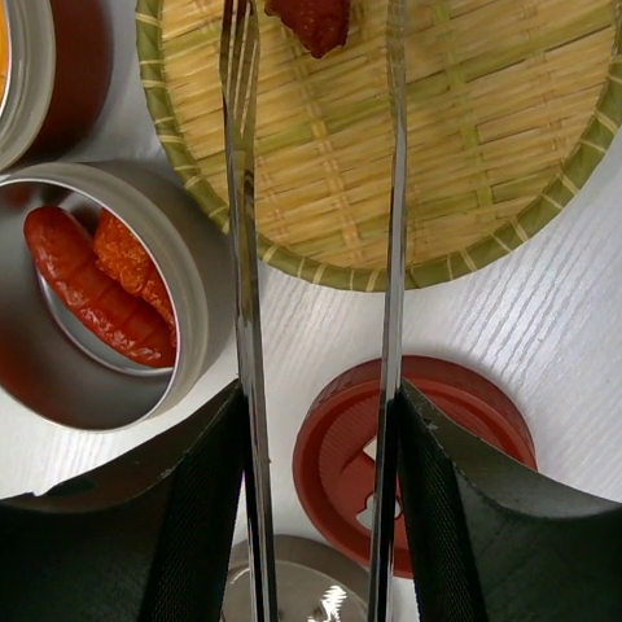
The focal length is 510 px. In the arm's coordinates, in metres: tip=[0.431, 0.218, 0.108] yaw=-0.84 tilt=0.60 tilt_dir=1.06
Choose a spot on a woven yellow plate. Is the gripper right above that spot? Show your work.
Woven yellow plate: pixel (522, 84)
Going straight down, the gripper lands at: (363, 301)
Offset right in the image ≈ 0.056 m
Offset up in the image ≈ 0.088 m
Image right, in the arm's axes = (cos(yaw), sin(yaw)) = (cos(-0.84), sin(-0.84)) = (0.667, -0.745)
Image up, in the arm's axes = (-sin(yaw), cos(yaw)) = (0.745, 0.667)
Move = offset right × image right + offset up × image up = 0.056 × (0.667, -0.745) + 0.088 × (0.745, 0.667) = (0.103, 0.017) m
New position = tip + move = (0.431, 0.218) + (0.103, 0.017) = (0.534, 0.235) m
Length of the move = √(0.103² + 0.017²) = 0.104 m
Lined up (within 0.02 m)? 0.104 ≥ 0.02, so no
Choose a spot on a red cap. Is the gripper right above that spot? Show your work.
Red cap: pixel (333, 467)
Going straight down, the gripper lands at: (363, 301)
Offset right in the image ≈ -0.011 m
Offset up in the image ≈ -0.084 m
Image right, in the arm's axes = (cos(yaw), sin(yaw)) = (cos(-0.84), sin(-0.84)) = (0.667, -0.745)
Image up, in the arm's axes = (-sin(yaw), cos(yaw)) = (0.745, 0.667)
Move = offset right × image right + offset up × image up = -0.011 × (0.667, -0.745) + (-0.084) × (0.745, 0.667) = (-0.070, -0.048) m
New position = tip + move = (0.431, 0.218) + (-0.070, -0.048) = (0.361, 0.170) m
Length of the move = √((-0.070)² + (-0.048)²) = 0.085 m
Lined up (within 0.02 m)? 0.085 ≥ 0.02, so no
